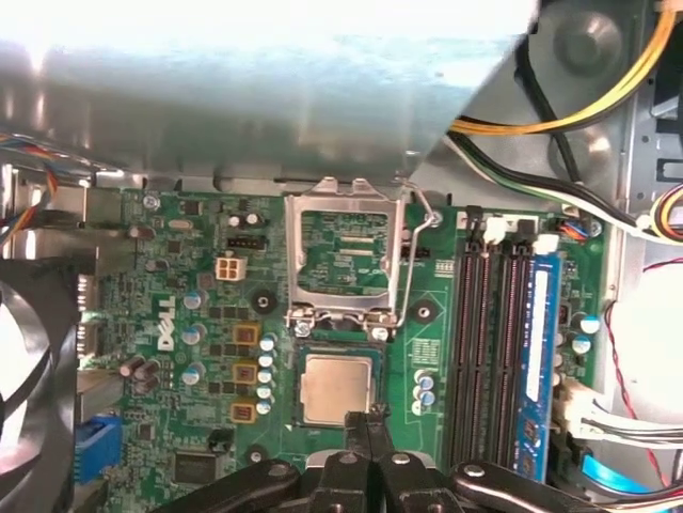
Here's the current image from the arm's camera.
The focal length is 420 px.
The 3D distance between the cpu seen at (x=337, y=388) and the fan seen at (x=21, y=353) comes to 12.1 centimetres.
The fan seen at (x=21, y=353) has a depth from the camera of 13.9 centimetres.
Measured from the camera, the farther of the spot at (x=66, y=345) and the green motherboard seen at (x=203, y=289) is the green motherboard seen at (x=203, y=289).
